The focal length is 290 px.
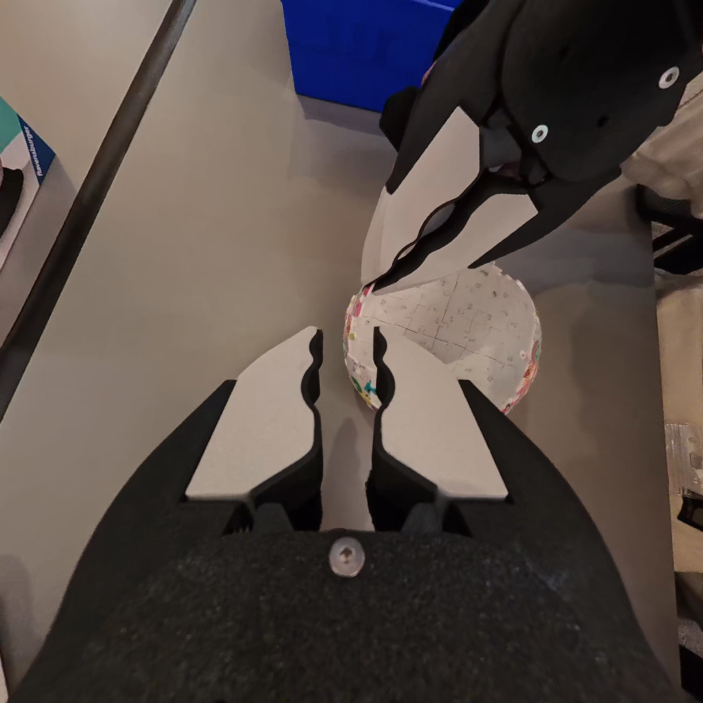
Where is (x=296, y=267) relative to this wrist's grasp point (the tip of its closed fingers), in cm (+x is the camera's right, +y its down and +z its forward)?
(-5.1, -7.1, 14.1)

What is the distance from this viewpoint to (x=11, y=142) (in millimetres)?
241

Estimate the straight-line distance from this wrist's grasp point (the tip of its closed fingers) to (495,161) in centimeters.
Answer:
11.3

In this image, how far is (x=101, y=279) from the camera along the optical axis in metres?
0.26

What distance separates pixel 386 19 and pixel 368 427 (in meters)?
0.35

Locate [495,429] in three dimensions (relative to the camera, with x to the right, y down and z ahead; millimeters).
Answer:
(37, 20, 77)

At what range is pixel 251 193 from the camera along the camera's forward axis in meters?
0.30

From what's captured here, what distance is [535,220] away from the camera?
0.474 feet

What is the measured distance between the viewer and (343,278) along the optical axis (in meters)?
0.29

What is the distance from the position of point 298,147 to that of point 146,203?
162 mm

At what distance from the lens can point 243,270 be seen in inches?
10.90

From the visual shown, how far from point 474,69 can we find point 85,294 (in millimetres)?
315

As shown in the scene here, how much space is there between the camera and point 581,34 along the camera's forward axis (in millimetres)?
99

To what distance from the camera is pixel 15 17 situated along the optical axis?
0.999 ft

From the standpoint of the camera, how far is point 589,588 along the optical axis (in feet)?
0.16

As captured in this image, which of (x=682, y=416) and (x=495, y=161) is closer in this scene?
(x=495, y=161)

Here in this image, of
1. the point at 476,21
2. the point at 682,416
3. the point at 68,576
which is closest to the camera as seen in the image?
the point at 476,21

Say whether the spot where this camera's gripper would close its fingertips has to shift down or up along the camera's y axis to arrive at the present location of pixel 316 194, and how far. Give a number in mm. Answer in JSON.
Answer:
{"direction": "up", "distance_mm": 153}

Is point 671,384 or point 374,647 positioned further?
point 671,384

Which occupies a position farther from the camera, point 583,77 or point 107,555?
point 583,77

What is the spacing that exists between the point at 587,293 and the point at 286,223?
32.6cm

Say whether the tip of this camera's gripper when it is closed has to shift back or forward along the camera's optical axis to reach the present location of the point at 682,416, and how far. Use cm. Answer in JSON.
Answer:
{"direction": "forward", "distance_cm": 16.8}

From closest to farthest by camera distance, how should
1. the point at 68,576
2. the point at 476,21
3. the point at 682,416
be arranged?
the point at 476,21 → the point at 68,576 → the point at 682,416

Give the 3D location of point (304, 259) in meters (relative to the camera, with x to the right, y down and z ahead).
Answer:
(-0.045, -0.090, 0.287)

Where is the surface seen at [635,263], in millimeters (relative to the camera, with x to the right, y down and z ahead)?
(324, -100, 336)

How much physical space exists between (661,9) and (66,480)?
0.40 m

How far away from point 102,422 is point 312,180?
11.49 inches
